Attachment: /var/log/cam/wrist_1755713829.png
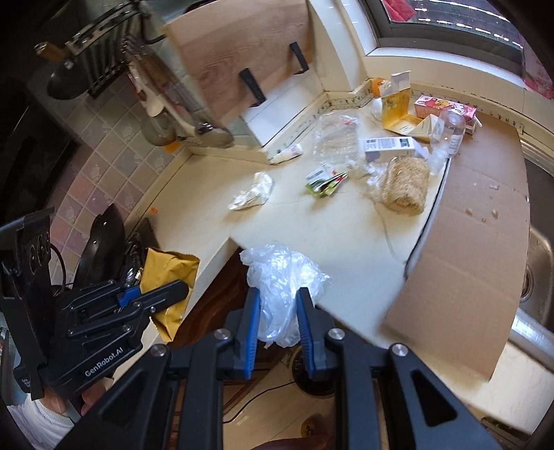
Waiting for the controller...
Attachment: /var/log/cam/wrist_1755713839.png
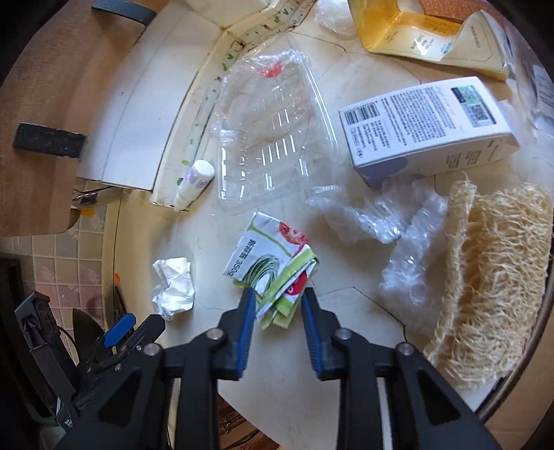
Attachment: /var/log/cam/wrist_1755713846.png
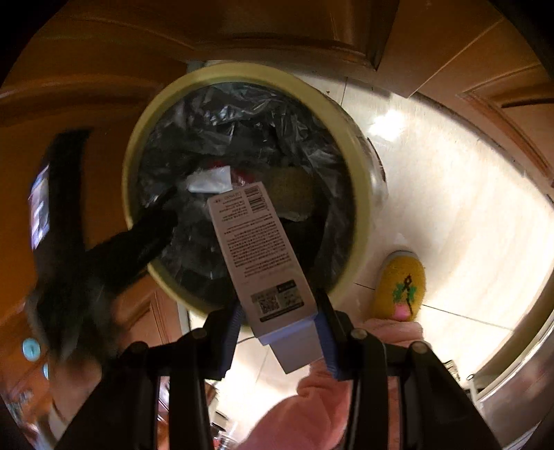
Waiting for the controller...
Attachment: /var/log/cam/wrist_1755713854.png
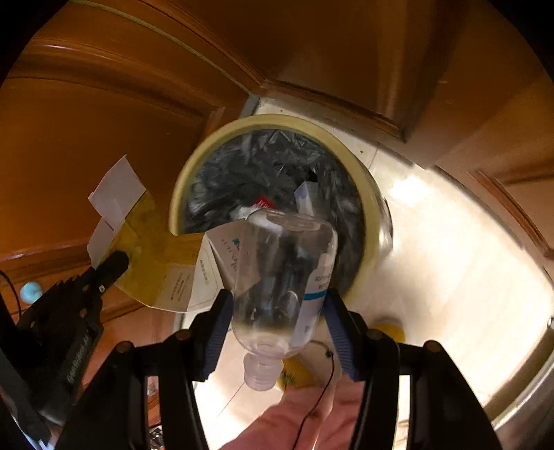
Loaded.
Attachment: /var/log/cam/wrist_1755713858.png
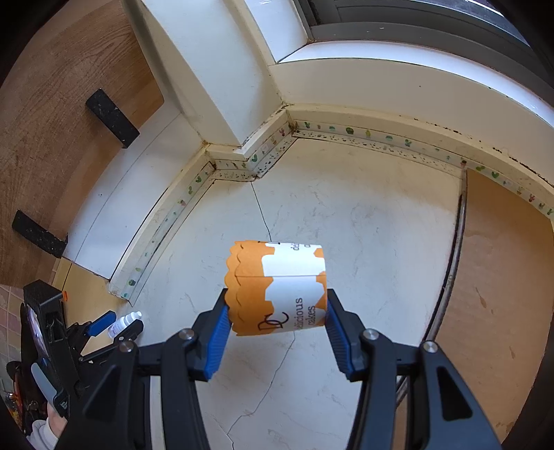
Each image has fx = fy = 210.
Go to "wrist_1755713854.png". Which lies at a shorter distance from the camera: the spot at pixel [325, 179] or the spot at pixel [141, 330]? The spot at pixel [325, 179]
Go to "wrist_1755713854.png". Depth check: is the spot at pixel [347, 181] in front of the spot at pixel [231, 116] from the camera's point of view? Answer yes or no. Yes
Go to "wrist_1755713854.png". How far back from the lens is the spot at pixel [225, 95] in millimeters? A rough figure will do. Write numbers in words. Two hundred ninety-eight millimetres
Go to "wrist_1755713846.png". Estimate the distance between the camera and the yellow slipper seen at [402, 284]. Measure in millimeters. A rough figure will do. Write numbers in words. Three hundred forty-three millimetres
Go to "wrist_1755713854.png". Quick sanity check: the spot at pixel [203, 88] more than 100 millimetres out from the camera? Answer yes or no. Yes
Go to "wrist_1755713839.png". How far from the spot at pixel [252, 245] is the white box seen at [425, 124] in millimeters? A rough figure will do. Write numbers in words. One hundred twenty-three millimetres
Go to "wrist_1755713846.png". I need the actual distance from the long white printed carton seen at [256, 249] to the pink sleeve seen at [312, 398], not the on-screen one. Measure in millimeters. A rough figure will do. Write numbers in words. Three hundred ninety-five millimetres
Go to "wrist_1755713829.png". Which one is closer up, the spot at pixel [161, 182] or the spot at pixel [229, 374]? The spot at pixel [229, 374]
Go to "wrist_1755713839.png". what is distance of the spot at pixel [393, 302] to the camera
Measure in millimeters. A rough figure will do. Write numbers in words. Ninety-six millimetres
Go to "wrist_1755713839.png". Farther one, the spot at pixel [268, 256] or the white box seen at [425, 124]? The spot at pixel [268, 256]
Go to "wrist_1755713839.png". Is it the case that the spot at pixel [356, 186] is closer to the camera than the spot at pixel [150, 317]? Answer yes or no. Yes
